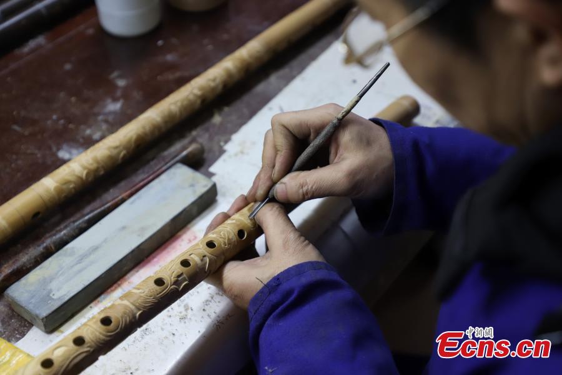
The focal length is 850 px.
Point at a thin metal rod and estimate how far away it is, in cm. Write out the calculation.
Pixel: (323, 137)
Edge pixels: (250, 218), (389, 63)
Span in the image = √((389 - 250)² + (218 - 63)²) = 208 px
Physical span ≈ 14.8 cm
Distance = focal length · physical span / span in the image = 850 · 14.8 / 208 = 60.5 cm
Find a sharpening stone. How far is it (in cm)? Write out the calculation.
Pixel: (110, 248)
Edge pixels: (22, 315), (205, 177)
Span in the image = √((205 - 22)² + (315 - 177)²) = 229 px
Physical span ≈ 17.4 cm
Distance = focal length · physical span / span in the image = 850 · 17.4 / 229 = 64.6 cm
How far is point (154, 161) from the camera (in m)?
0.736
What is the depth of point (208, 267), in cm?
59.3
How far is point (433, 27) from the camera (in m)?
0.430
